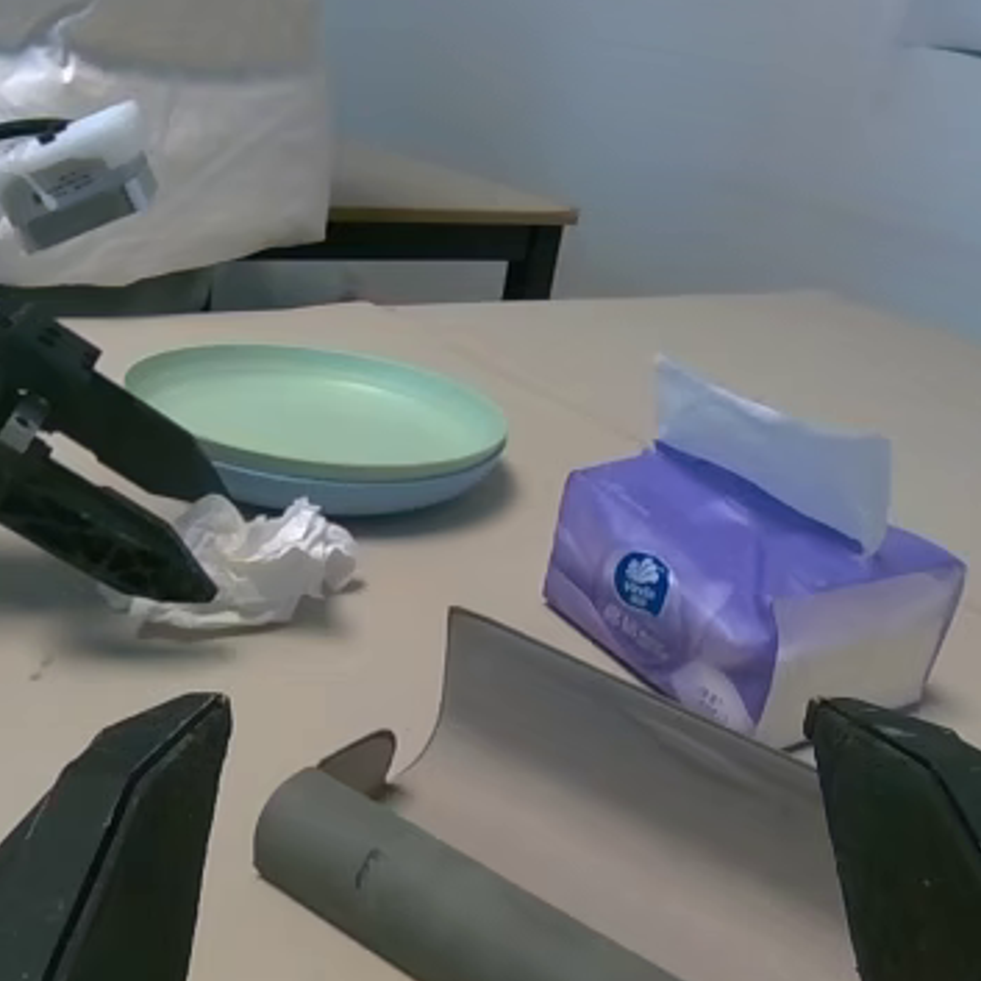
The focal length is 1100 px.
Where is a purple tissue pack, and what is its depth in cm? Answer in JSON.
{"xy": [732, 598], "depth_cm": 36.1}
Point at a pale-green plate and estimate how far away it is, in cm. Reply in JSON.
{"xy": [268, 409], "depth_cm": 56.7}
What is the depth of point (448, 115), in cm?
234.7
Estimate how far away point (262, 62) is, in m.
0.763
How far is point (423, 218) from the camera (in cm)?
142.8
